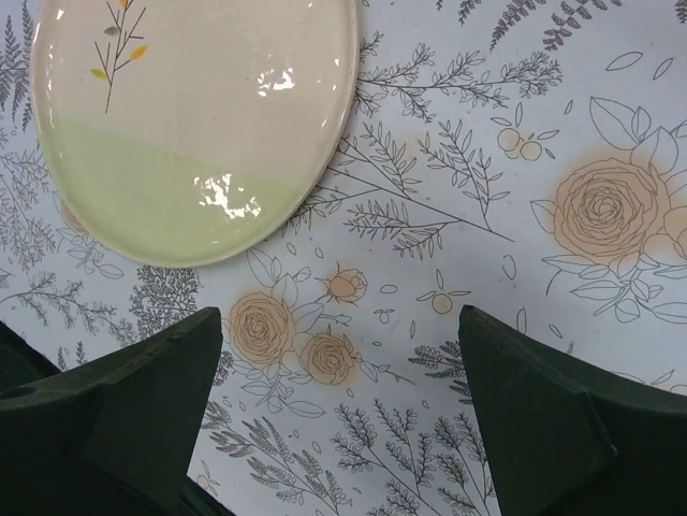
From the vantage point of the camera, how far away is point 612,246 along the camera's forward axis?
0.168 m

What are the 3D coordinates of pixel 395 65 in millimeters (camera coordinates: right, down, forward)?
(24, -91, 194)

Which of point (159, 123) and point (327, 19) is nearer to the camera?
point (327, 19)

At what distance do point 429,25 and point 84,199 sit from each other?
21.8 centimetres

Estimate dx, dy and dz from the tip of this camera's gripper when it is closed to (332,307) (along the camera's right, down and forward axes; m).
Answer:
(-0.004, 0.004, 0.063)

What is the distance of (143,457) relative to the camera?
0.090 metres

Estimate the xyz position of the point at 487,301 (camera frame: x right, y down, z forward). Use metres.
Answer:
(0.064, 0.017, 0.186)

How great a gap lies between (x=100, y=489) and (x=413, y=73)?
0.616 ft

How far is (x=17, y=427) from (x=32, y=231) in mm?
289

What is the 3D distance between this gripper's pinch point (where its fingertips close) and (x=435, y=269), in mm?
64

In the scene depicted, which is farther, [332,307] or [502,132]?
[332,307]

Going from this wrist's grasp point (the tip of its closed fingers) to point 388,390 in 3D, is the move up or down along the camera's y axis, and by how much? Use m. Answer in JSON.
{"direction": "down", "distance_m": 0.043}

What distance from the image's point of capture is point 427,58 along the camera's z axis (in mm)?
188

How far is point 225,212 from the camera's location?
228 mm

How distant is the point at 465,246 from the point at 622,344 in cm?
7.3

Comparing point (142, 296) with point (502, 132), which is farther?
point (142, 296)

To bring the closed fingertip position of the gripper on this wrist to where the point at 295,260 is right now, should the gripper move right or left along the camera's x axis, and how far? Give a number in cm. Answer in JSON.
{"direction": "left", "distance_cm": 2.3}

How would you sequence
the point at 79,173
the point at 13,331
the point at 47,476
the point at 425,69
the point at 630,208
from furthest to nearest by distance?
the point at 13,331
the point at 79,173
the point at 425,69
the point at 630,208
the point at 47,476

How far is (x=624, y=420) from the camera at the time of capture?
0.200 feet

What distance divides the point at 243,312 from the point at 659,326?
191 mm

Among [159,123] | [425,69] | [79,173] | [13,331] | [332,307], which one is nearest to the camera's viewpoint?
[425,69]

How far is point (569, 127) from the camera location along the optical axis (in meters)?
0.171

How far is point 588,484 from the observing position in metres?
0.070

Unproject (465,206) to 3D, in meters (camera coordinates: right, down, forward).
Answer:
(0.054, -0.025, 0.187)

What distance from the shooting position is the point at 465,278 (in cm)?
18.9

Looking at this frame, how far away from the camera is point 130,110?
0.239 m

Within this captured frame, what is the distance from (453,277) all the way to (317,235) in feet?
0.228
